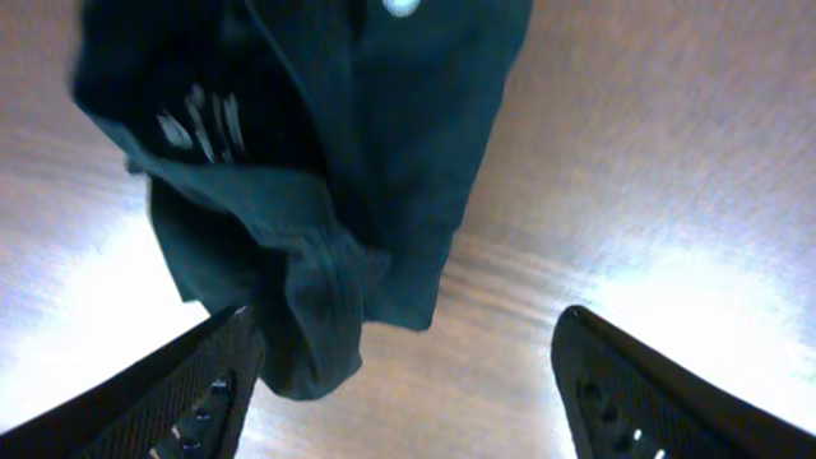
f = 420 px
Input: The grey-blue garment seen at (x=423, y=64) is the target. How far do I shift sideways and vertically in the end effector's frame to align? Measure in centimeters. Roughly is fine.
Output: 1 right and 6 up
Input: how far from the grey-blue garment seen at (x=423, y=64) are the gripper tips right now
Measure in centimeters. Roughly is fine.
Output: 12
